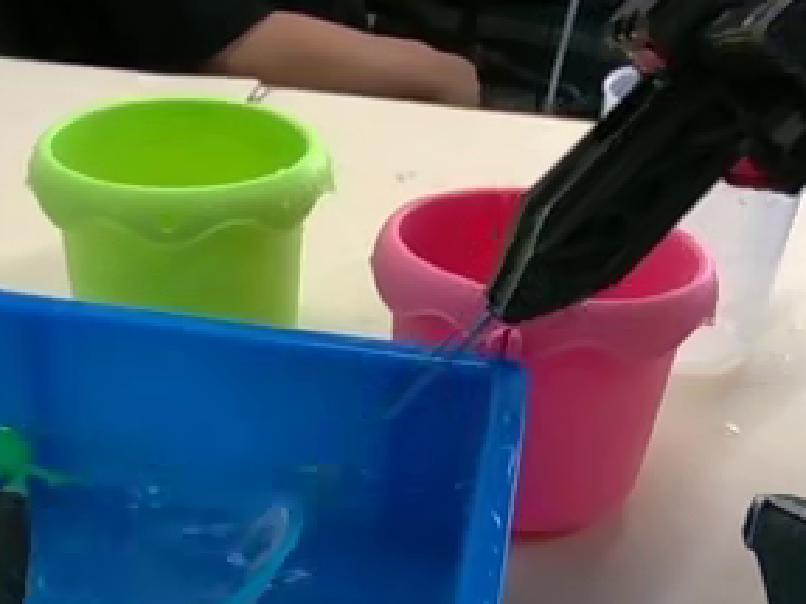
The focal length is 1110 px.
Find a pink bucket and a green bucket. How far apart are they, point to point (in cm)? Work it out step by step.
Pink bucket: pixel (596, 358), depth ≈ 31.2 cm
Green bucket: pixel (178, 198), depth ≈ 36.6 cm
Offset in the image plane ≈ 13.9 cm
Depth offset = 36.6 − 31.2 = 5.4 cm
Total distance = √(offset in the image plane² + depth offset²) = √(13.9² + 5.4²) = 14.9 cm
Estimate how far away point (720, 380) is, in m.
0.473
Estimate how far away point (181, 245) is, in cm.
37.4
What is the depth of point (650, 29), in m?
0.247
